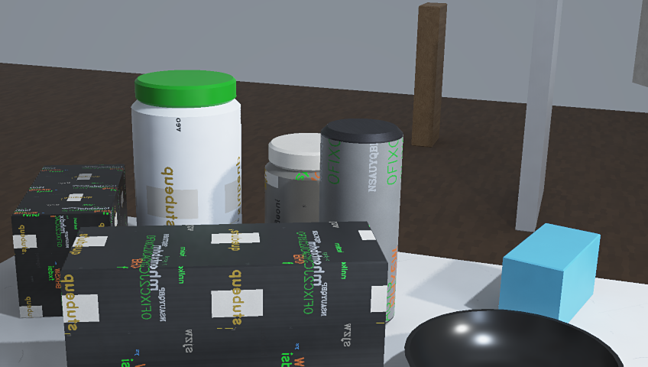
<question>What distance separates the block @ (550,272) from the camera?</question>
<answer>Looks like 547mm.</answer>
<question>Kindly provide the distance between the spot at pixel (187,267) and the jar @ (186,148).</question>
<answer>170mm</answer>
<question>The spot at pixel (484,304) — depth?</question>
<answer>I'd estimate 603mm.</answer>
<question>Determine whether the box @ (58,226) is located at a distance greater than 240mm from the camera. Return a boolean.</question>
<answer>true</answer>
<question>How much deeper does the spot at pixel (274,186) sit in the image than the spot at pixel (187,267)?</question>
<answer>Close to 214mm.</answer>
